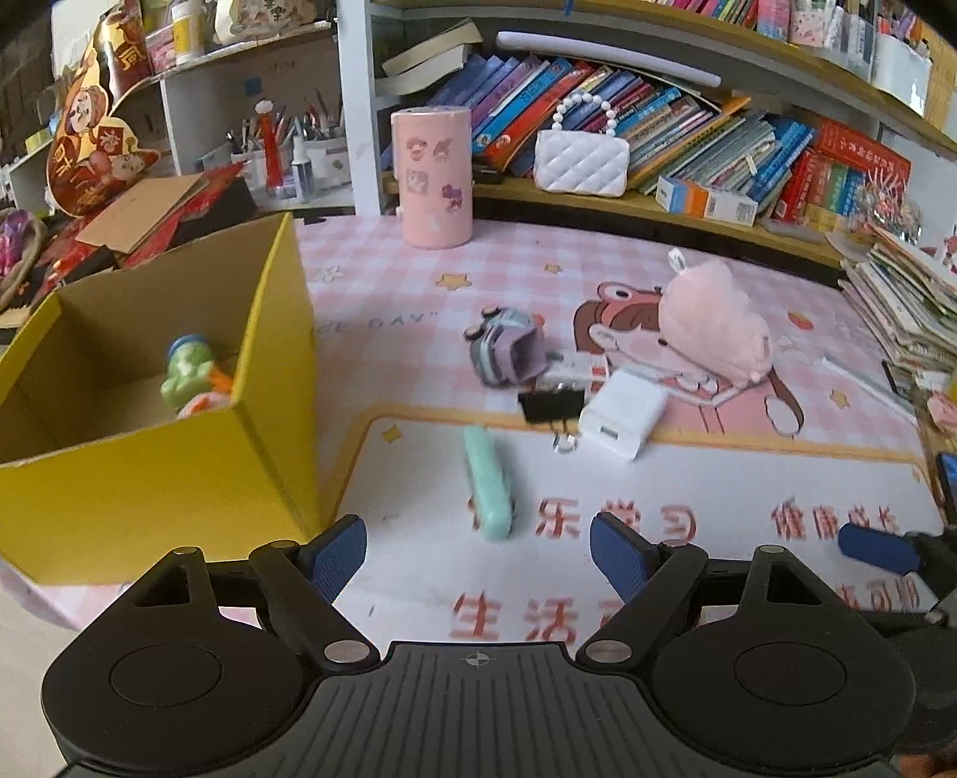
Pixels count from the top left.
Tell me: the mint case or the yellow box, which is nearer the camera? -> The yellow box
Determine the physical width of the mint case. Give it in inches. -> 0.8 inches
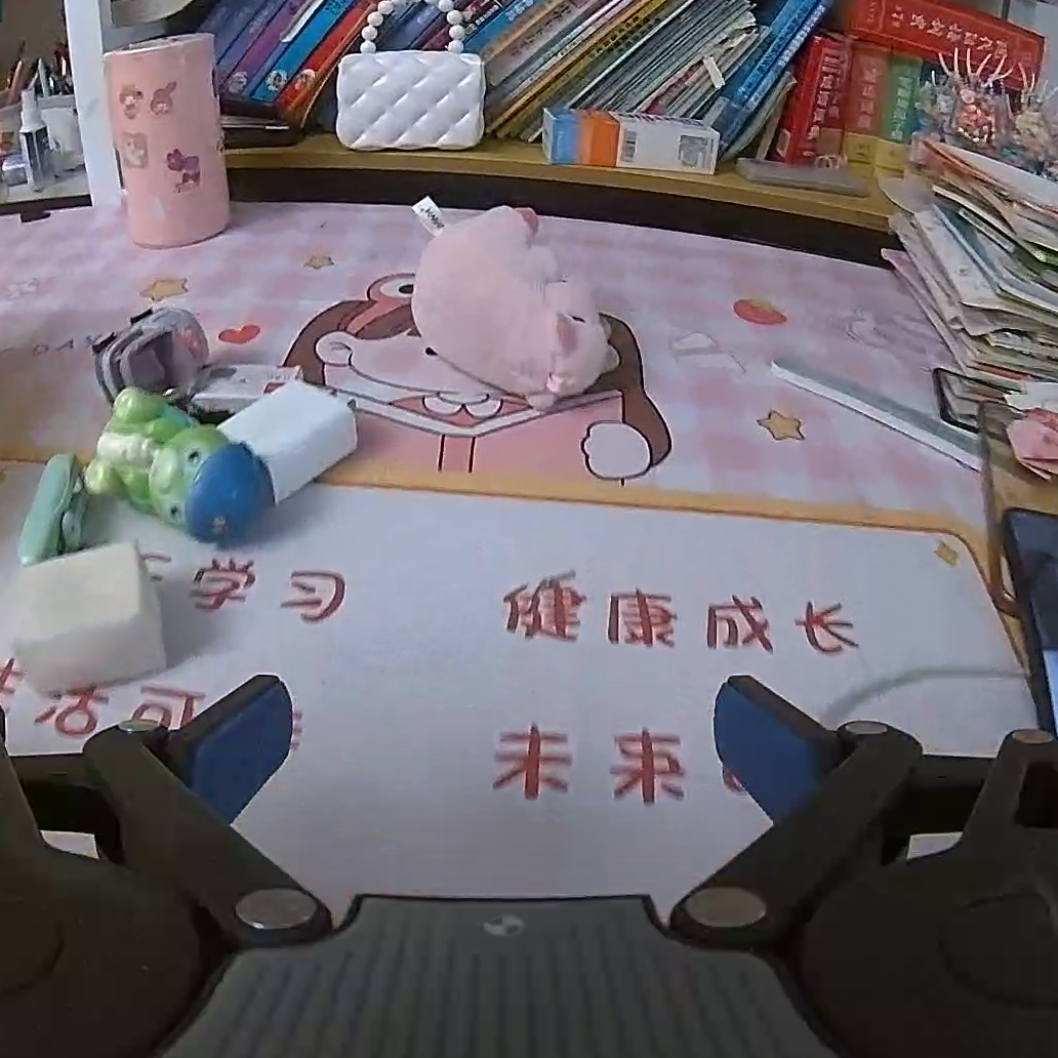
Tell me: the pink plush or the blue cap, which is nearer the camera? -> The blue cap
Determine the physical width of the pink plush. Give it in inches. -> 3.4 inches
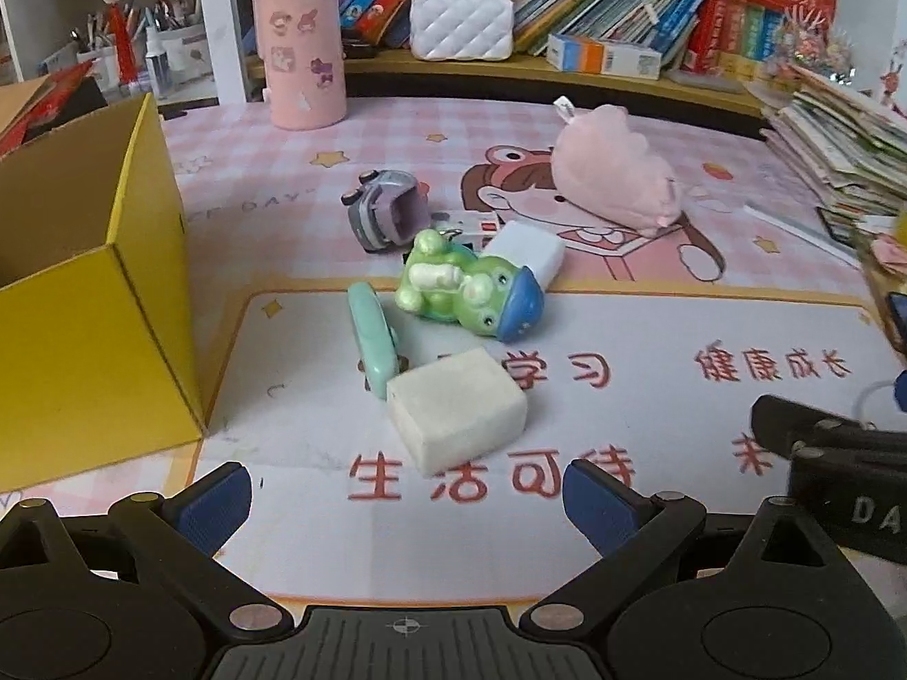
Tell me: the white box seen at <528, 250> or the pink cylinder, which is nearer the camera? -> The white box
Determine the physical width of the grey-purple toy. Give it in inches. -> 2.1 inches
